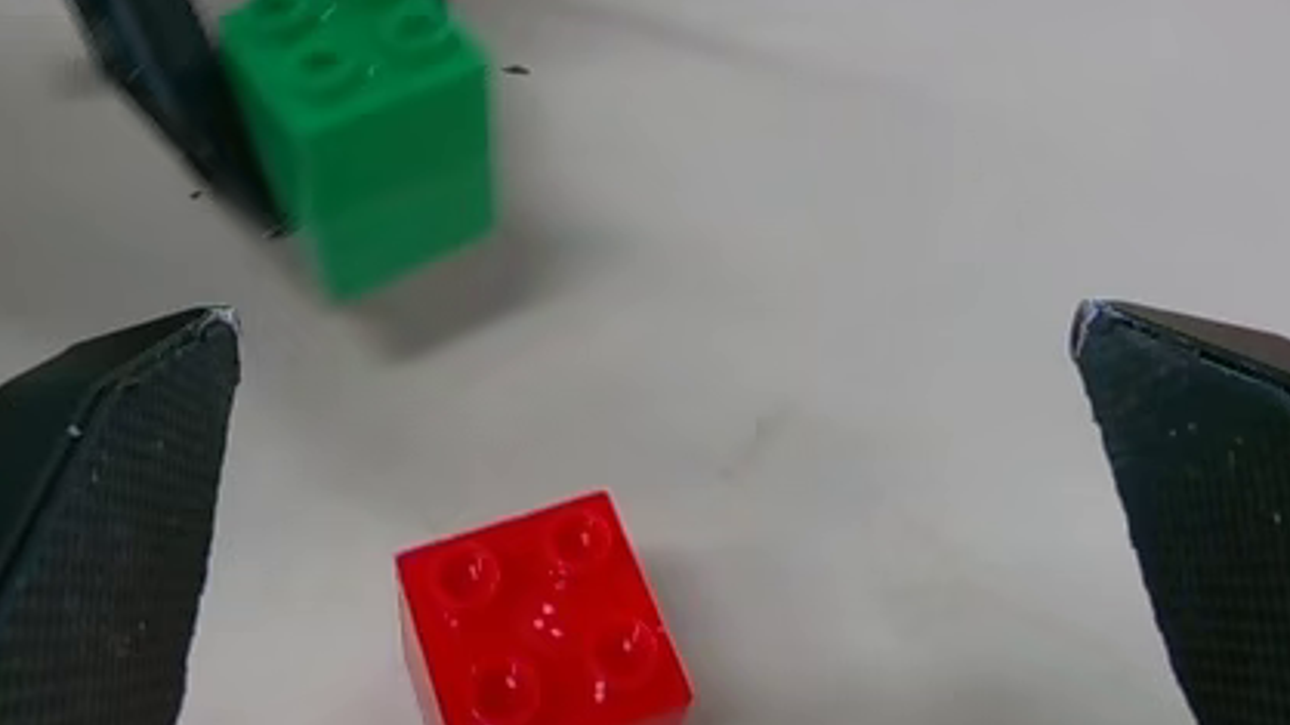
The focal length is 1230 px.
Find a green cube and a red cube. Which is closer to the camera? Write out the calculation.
Green cube: at (362, 81), depth ≈ 17.5 cm
Red cube: at (553, 692), depth ≈ 14.7 cm
Compare the depths: 14.7 < 17.5
Closer: red cube
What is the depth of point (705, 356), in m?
0.218
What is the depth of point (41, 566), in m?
0.065
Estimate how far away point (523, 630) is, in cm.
15.1
